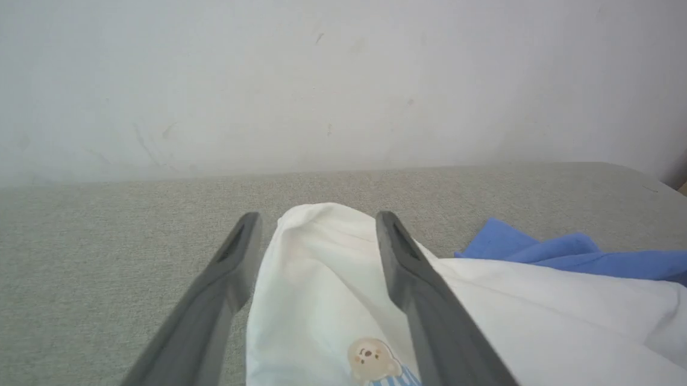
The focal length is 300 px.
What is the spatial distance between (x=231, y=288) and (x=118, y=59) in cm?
39.8

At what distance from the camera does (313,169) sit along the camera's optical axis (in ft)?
1.653

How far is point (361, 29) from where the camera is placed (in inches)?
14.97

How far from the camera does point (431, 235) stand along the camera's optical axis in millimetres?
290

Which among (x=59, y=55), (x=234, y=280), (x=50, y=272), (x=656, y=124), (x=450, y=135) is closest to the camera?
(x=234, y=280)

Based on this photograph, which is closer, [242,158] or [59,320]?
[59,320]

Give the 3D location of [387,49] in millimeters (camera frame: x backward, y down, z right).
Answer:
(-405, -198, 59)

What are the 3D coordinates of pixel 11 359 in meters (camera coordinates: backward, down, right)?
(-0.153, 0.096, -0.188)

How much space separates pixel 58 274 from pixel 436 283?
0.263m

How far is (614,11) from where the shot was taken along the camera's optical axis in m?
0.449

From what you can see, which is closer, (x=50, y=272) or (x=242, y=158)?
(x=50, y=272)

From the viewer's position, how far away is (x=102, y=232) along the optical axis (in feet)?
0.791

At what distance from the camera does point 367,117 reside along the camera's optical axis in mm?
468

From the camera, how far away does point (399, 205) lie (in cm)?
33.0

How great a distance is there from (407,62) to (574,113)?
37.9 centimetres

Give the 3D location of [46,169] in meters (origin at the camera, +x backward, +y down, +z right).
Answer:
(-0.394, -0.033, -0.427)

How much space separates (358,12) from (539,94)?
36.0 cm

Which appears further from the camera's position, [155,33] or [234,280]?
[155,33]

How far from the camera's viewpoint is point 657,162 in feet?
2.474

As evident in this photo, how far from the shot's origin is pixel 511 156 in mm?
603

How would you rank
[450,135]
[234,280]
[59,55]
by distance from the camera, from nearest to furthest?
[234,280], [59,55], [450,135]

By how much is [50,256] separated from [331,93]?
35.5 centimetres

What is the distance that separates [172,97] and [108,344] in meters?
0.313
